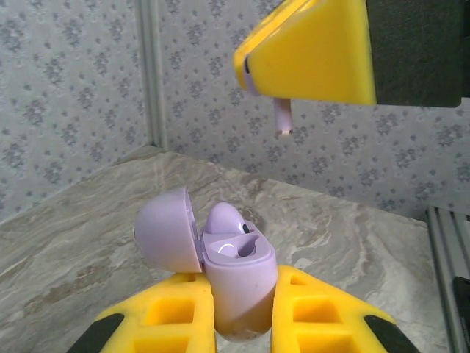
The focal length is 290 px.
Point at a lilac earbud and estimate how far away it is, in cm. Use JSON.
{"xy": [225, 220], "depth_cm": 9.9}
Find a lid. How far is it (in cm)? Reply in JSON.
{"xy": [165, 232], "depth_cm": 7.4}
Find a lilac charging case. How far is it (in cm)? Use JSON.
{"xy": [237, 259], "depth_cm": 7.6}
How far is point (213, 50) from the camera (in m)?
0.69
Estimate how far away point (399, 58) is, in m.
0.08
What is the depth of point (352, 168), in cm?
67.3
